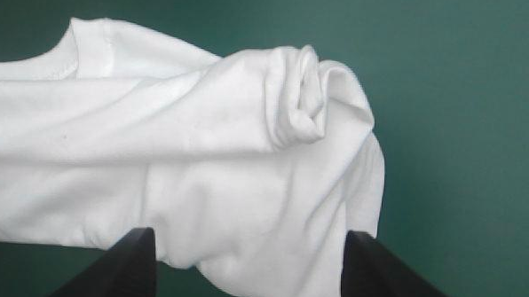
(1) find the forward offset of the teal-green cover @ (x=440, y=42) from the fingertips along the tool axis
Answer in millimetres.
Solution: 136 millimeters
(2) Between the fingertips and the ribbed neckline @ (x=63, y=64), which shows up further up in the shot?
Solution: the ribbed neckline @ (x=63, y=64)
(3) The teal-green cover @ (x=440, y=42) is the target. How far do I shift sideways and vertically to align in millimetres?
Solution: 103 millimeters right; 42 millimeters up
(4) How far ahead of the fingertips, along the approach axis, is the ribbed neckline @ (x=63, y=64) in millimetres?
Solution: 191 millimeters
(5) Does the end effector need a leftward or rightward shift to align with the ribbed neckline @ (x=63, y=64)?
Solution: left
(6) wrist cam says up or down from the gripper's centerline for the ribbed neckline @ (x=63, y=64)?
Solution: up
